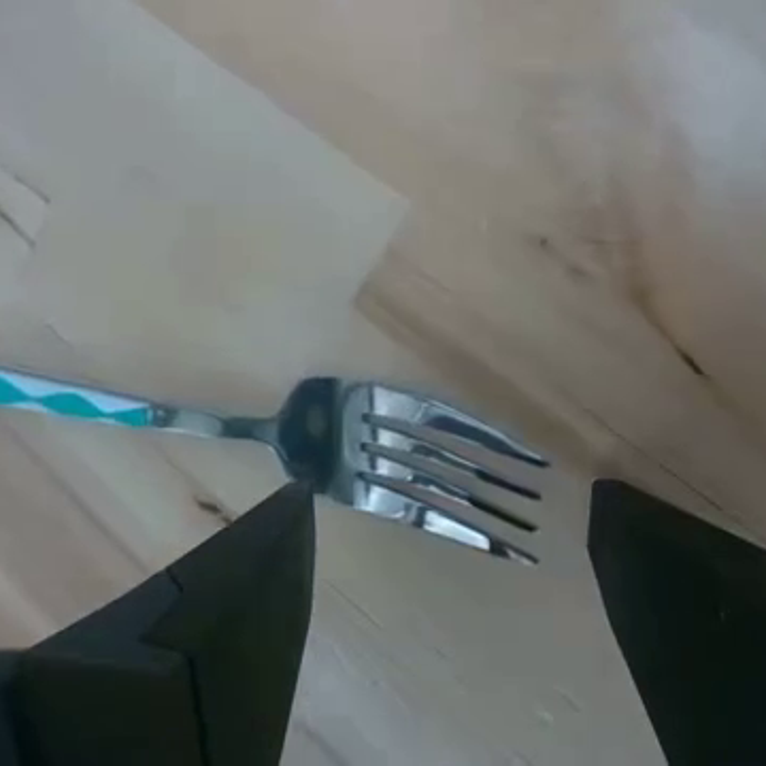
Do you see a fork anywhere?
Answer: Yes.
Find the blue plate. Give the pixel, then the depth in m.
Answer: I don't see the blue plate anywhere in the frame.
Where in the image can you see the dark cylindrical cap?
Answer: I don't see any dark cylindrical cap in this image.
